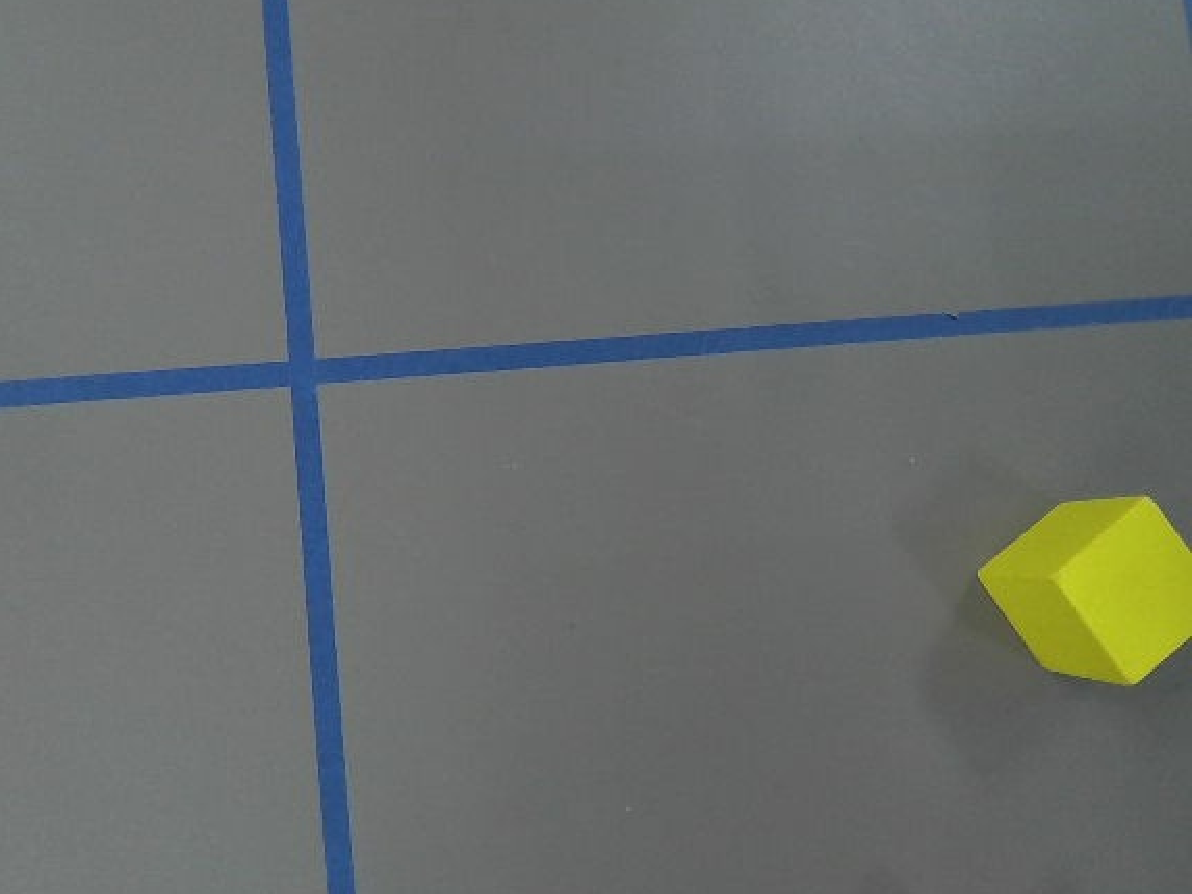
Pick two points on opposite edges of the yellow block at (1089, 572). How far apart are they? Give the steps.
Real size ≈ 7.0 cm
Edges: (1047, 514), (1157, 665)
Apparent size = √((1157 − 1047)² + (665 − 514)²) = 187 px
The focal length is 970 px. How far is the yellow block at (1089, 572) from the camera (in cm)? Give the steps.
Depth = focal length × real size / apparent size = 970 × 7.0 / 187 = 36.3 cm
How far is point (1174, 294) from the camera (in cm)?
41.3
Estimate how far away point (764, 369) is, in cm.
39.2
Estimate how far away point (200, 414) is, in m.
0.370
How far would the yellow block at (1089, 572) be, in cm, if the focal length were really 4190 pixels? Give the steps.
Depth = focal length × real size / apparent size = 4190 × 7.0 / 187 = 156.8 cm
